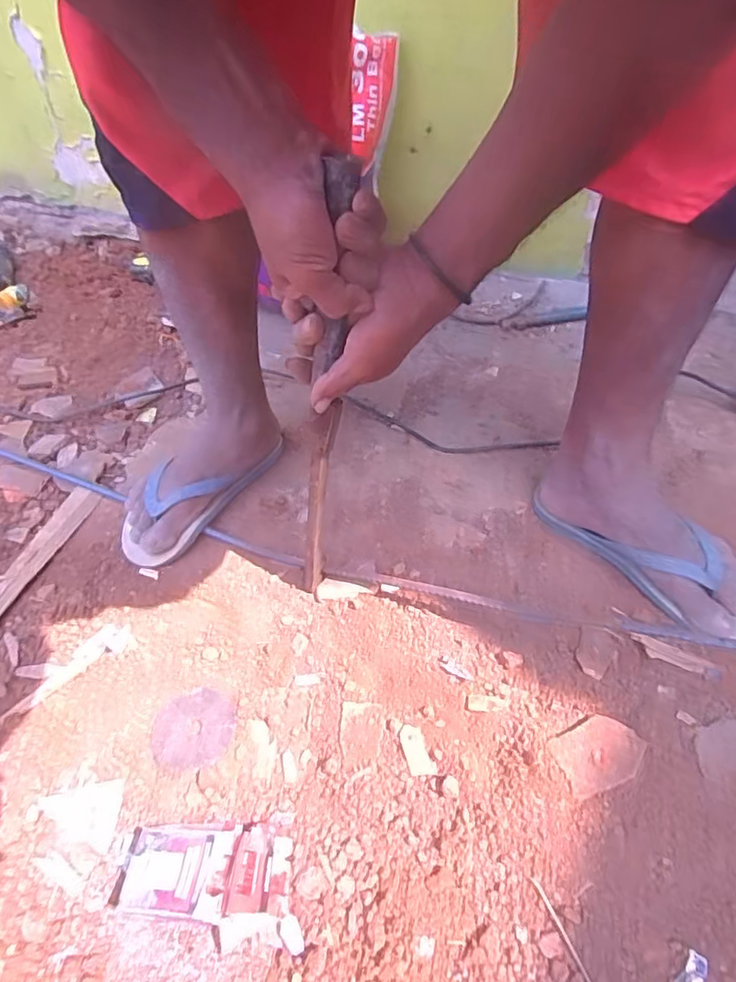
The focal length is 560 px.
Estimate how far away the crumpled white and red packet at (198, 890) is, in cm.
43.1
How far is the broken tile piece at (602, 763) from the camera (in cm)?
47.2
